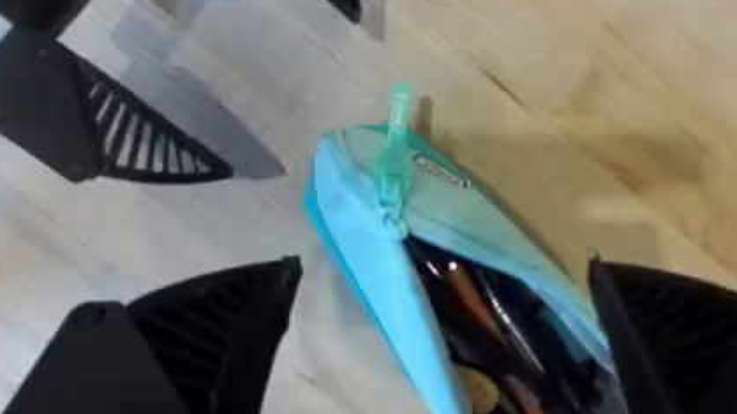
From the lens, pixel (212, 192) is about 393 millimeters away.
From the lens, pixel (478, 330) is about 341 millimeters away.
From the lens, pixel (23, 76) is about 266 millimeters away.
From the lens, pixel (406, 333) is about 314 millimeters away.
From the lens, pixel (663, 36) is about 360 millimeters away.
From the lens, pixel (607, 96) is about 366 millimeters away.
